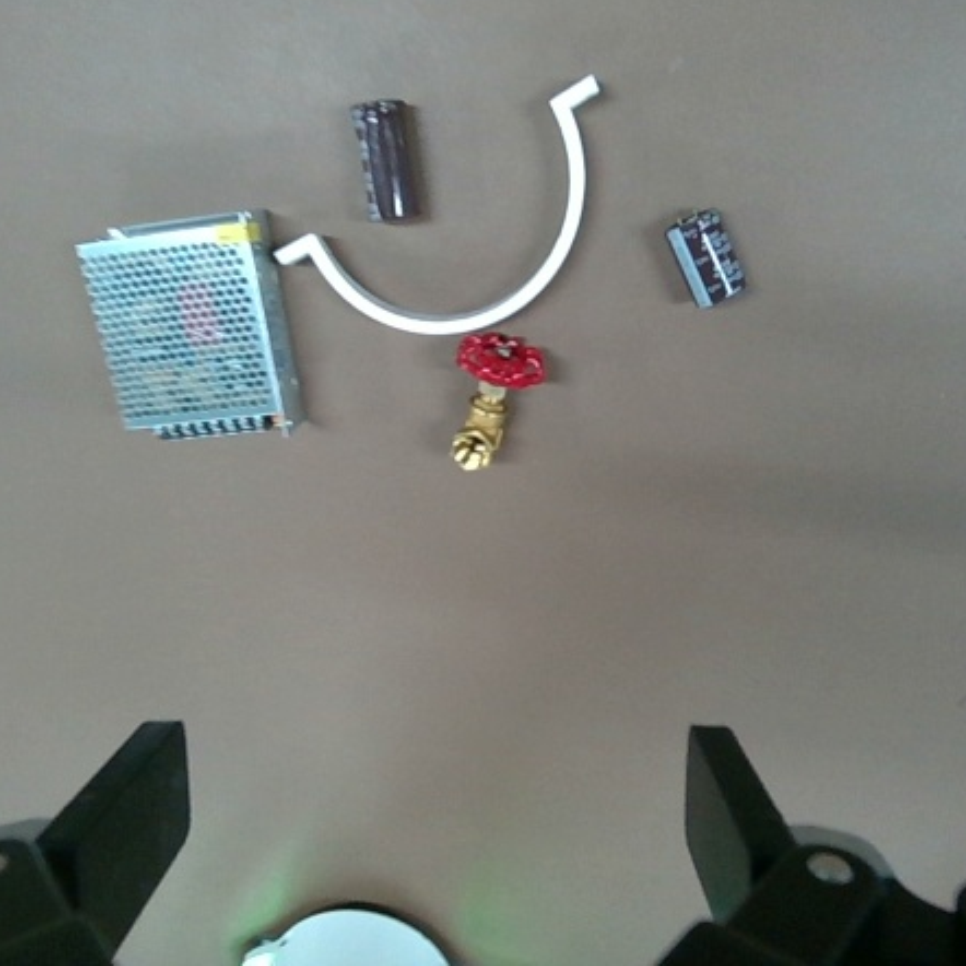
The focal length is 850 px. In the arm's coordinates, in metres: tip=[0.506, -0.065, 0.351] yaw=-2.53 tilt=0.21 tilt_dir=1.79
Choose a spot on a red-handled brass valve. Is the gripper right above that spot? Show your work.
Red-handled brass valve: pixel (495, 385)
Going straight down, the gripper lands at: (521, 384)
Offset right in the image ~ -0.013 m
Offset up in the image ~ 0.006 m
Image right, in the arm's axes = (cos(yaw), sin(yaw)) = (cos(-2.53), sin(-2.53)) = (-0.819, -0.574)
Image up, in the arm's axes = (-sin(yaw), cos(yaw)) = (0.574, -0.819)
Move = offset right * image right + offset up * image up = -0.013 * (-0.819, -0.574) + 0.006 * (0.574, -0.819) = (0.014, 0.003) m
Goal = tip + move = (0.506, -0.065) + (0.014, 0.003) = (0.520, -0.062) m
Length of the move = sqrt(0.014**2 + 0.003**2) = 0.014 m
Lined up (within 0.02 m)? 0.014 < 0.02, so yes
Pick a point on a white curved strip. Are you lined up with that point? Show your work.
White curved strip: pixel (545, 272)
Going straight down, the gripper lands at: (521, 384)
Offset right in the image ~ 0.015 m
Offset up in the image ~ 0.069 m
Image right, in the arm's axes = (cos(yaw), sin(yaw)) = (cos(-2.53), sin(-2.53)) = (-0.819, -0.574)
Image up, in the arm's axes = (-sin(yaw), cos(yaw)) = (0.574, -0.819)
Move = offset right * image right + offset up * image up = 0.015 * (-0.819, -0.574) + 0.069 * (0.574, -0.819) = (0.027, -0.065) m
Goal = tip + move = (0.506, -0.065) + (0.027, -0.065) = (0.533, -0.130) m
Length of the move = sqrt(0.027**2 + (-0.065)**2) = 0.070 m
Lined up (within 0.02 m)? 0.070 >= 0.02, so no
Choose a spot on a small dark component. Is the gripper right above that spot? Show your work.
Small dark component: pixel (707, 258)
Going straight down, the gripper lands at: (521, 384)
Offset right in the image ~ 0.102 m
Offset up in the image ~ 0.075 m
Image right, in the arm's axes = (cos(yaw), sin(yaw)) = (cos(-2.53), sin(-2.53)) = (-0.819, -0.574)
Image up, in the arm's axes = (-sin(yaw), cos(yaw)) = (0.574, -0.819)
Move = offset right * image right + offset up * image up = 0.102 * (-0.819, -0.574) + 0.075 * (0.574, -0.819) = (-0.040, -0.120) m
Goal = tip + move = (0.506, -0.065) + (-0.040, -0.120) = (0.466, -0.185) m
Length of the move = sqrt((-0.040)**2 + (-0.120)**2) = 0.126 m
Lined up (within 0.02 m)? 0.126 >= 0.02, so no
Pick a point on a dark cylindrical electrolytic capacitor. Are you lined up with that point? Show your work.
Dark cylindrical electrolytic capacitor: pixel (390, 160)
Going straight down, the gripper lands at: (521, 384)
Offset right in the image ~ -0.068 m
Offset up in the image ~ 0.129 m
Image right, in the arm's axes = (cos(yaw), sin(yaw)) = (cos(-2.53), sin(-2.53)) = (-0.819, -0.574)
Image up, in the arm's axes = (-sin(yaw), cos(yaw)) = (0.574, -0.819)
Move = offset right * image right + offset up * image up = -0.068 * (-0.819, -0.574) + 0.129 * (0.574, -0.819) = (0.130, -0.067) m
Goal = tip + move = (0.506, -0.065) + (0.130, -0.067) = (0.636, -0.132) m
Length of the move = sqrt(0.130**2 + (-0.067)**2) = 0.146 m
Lined up (within 0.02 m)? 0.146 >= 0.02, so no
